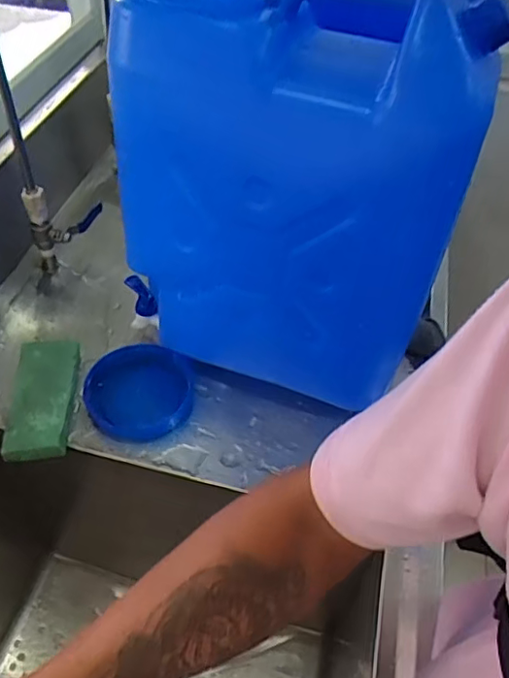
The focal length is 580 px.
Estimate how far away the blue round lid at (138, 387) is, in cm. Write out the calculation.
Edge pixels: (82, 392), (194, 392)
Real size ≈ 13.1 cm
Apparent size = 194 − 82 = 112 px
Distance = focal length × real size / apparent size = 580 × 13.1 / 112 = 67.8 cm
